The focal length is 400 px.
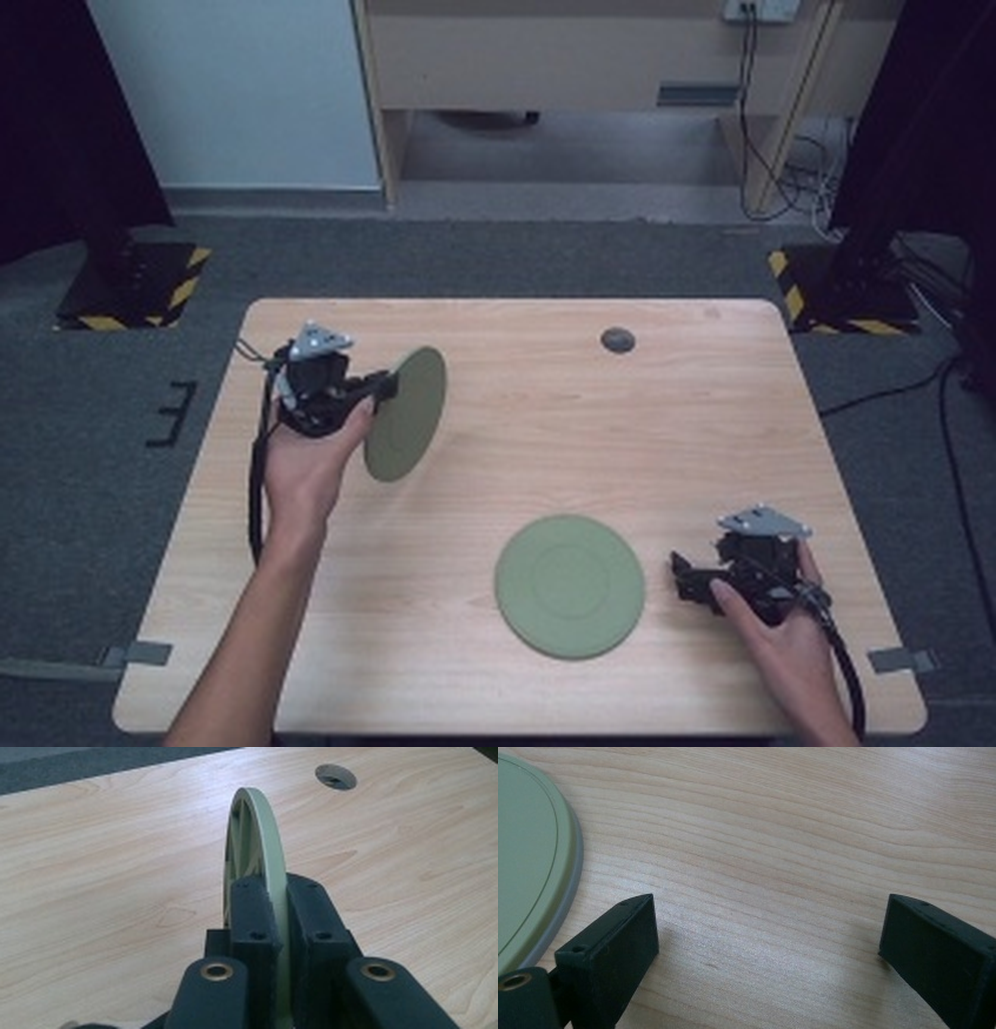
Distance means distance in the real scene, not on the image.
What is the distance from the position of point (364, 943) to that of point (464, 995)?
0.080 meters

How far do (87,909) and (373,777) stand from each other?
1.156 feet

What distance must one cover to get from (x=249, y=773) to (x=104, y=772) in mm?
1007

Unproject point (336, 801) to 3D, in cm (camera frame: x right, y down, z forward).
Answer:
(9.3, -9.2, 43.0)

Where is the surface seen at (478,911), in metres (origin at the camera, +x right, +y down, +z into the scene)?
(0.203, 0.021, 0.361)

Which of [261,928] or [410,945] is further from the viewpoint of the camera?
[410,945]

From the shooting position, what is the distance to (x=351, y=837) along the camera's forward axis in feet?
1.294

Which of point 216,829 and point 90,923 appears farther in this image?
point 216,829

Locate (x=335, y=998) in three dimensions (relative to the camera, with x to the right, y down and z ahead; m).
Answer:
(0.017, 0.022, 0.080)

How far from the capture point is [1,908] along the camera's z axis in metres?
0.278

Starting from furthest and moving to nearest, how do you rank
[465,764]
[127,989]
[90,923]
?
[465,764] → [90,923] → [127,989]

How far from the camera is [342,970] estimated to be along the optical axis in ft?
0.255

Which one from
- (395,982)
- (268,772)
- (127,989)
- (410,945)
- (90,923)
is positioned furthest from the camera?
(268,772)

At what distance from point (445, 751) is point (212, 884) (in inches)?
16.02

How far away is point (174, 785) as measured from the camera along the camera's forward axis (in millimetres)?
399

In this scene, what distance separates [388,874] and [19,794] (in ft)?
1.128

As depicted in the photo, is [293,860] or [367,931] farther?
[293,860]

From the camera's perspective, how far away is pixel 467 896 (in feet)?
1.214

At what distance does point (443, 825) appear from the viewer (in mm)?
435

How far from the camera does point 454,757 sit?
539 mm

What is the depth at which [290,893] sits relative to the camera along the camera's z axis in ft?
0.324

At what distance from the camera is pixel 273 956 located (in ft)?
0.260

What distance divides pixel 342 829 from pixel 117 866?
21.9 cm
